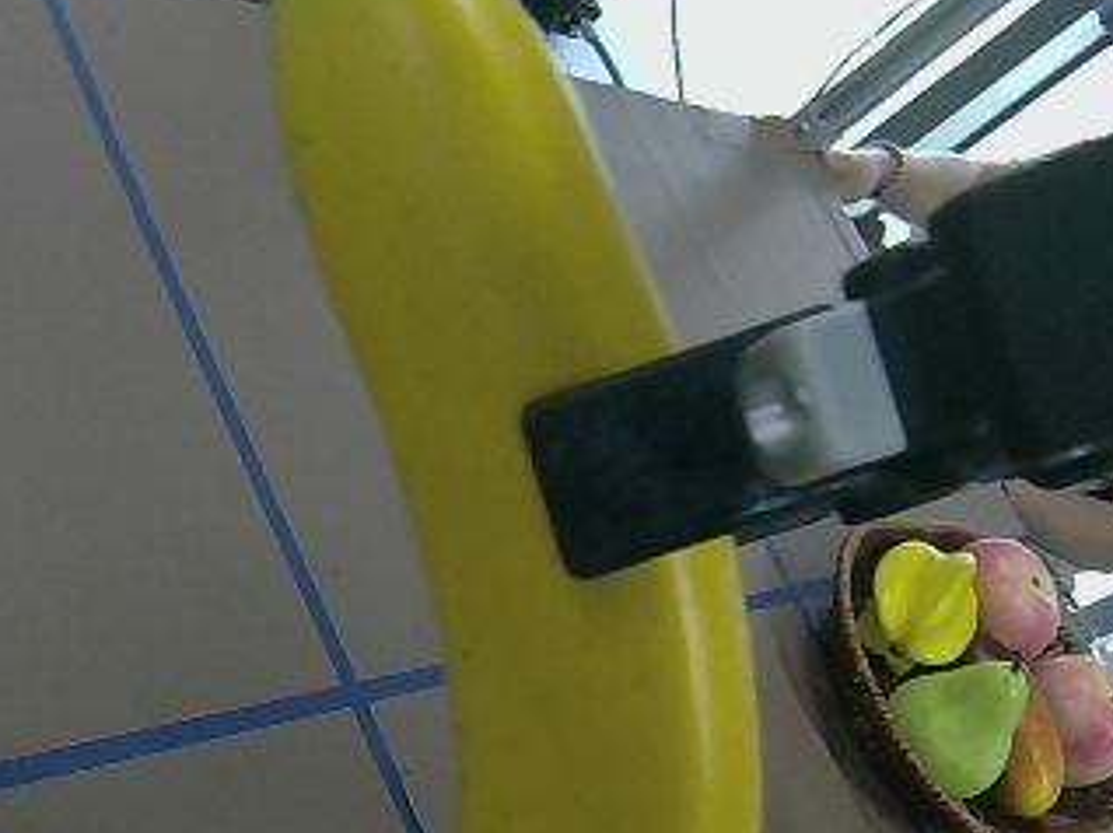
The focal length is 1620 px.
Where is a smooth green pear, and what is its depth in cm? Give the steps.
Location: (960, 712)
Edges: (959, 670), (959, 796)
Size in the image = 796 - 670 = 126 px
True size: about 7.3 cm
Distance from the camera = focal length * true size / size in the image = 1620 * 7.3 / 126 = 93.9 cm
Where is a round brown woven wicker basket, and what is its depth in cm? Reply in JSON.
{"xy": [1086, 810], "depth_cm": 105.3}
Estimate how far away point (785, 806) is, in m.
0.876
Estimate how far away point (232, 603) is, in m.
0.668
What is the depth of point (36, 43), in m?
0.752
